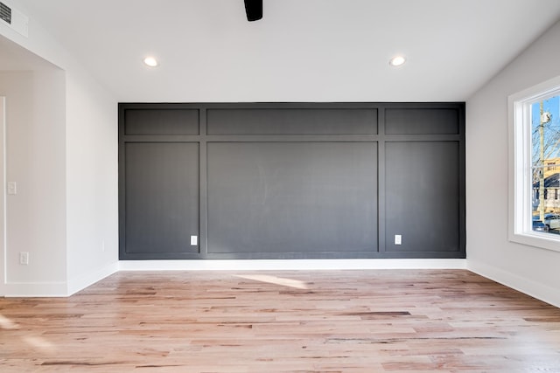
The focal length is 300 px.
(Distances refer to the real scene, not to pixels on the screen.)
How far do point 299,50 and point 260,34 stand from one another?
1.41 ft

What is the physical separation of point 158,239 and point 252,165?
1554mm

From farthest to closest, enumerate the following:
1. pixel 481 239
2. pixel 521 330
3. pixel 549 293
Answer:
pixel 481 239
pixel 549 293
pixel 521 330

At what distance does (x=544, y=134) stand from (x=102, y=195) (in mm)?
4838

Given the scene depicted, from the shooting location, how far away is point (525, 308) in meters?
2.62

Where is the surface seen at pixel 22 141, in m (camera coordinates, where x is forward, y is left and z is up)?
(2.93, 2.53, 0.44)

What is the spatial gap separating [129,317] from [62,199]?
1.39 meters

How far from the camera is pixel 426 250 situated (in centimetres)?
392

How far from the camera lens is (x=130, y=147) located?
154 inches

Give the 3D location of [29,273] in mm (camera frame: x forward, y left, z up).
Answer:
(2938, 2466, -861)

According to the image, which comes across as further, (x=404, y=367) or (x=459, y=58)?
(x=459, y=58)

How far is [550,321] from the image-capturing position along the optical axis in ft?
7.75

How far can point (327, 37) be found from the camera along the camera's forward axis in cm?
282

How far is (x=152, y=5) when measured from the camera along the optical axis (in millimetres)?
2486

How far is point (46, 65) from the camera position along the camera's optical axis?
2.81m

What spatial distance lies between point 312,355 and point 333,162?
8.25 ft

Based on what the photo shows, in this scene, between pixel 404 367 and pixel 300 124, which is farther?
pixel 300 124

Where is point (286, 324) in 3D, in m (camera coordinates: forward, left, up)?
(2.33, -0.05, -1.08)

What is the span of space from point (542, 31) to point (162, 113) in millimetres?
4148

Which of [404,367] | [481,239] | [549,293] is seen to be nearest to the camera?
[404,367]

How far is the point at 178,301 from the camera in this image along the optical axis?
2.81m

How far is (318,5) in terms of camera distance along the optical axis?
2510 mm

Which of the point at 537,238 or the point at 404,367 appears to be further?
the point at 537,238
